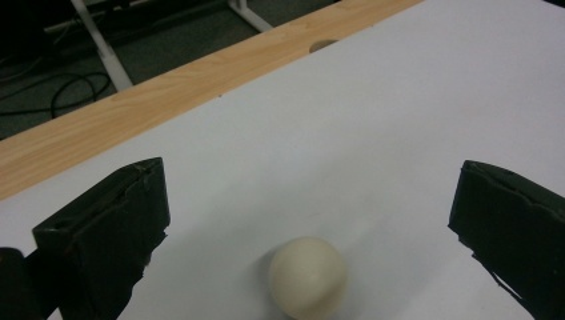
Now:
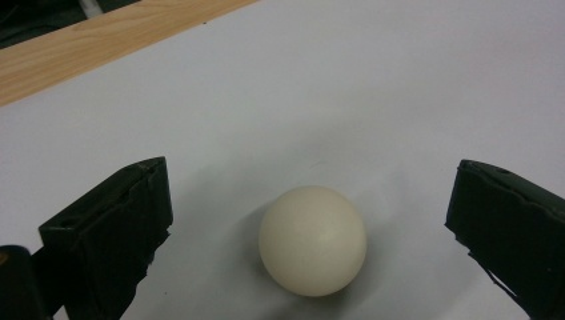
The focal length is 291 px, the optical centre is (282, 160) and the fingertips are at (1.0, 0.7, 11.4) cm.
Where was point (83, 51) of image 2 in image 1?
[120, 118]
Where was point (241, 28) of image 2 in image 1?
[251, 99]
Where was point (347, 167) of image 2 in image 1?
[338, 218]
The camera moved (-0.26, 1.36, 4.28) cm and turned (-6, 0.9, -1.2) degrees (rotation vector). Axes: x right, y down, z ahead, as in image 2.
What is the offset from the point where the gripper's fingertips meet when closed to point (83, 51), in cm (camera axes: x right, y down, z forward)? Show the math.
Same point in image 1: (120, 118)
Lens distortion: small
With the camera's turn undone = (120, 118) rotated by (6, -0.9, 1.2) degrees = (112, 82)
Disparity in y = 82 − 51 = 31 px
Pixels from centre = 82 − 160 = -78 px
Depth = (focal length × move down − pixels from centre × move ahead) / disparity = (291 × 1.36 − (-78) × 4.28) / 31 = (395.76 − (-333.84)) / 31 = 729.6 / 31 = 23.5 cm
Right of the camera ≈ -16.3 cm
Down from the camera ≈ -9.0 cm
Offset = (right, down, depth) − fingertips = (-16.3, -9.0, 23.5) − (1.0, 0.7, 11.4) = (-17.3, -9.7, 12.1) cm
Between the fingers? no
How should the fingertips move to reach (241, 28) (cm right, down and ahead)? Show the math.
Same point in image 1: (251, 99)
Lens distortion: small
With the camera's turn undone = (251, 99) rotated by (6, -0.9, 1.2) degrees = (247, 65)
Disparity in y = 65 − 28 = 37 px
Pixels from centre = 65 − 160 = -95 px
Depth = (focal length × move down − pixels from centre × move ahead) / disparity = (291 × 1.36 − (-95) × 4.28) / 37 = (395.76 − (-406.6)) / 37 = 802.36 / 37 = 21.7 cm
Right of the camera = (x − centre x) × depth / focal length = (241 − 282) × 21.7 / 291 = -3.1 cm
Down from the camera = (y − centre y) × depth / focal length = (28 − 160) × 21.7 / 291 = -9.8 cm
Offset = (right, down, depth) − fingertips = (-3.1, -9.8, 21.7) − (1.0, 0.7, 11.4) = (-4.1, -10.5, 10.3) cm
Between the fingers? no
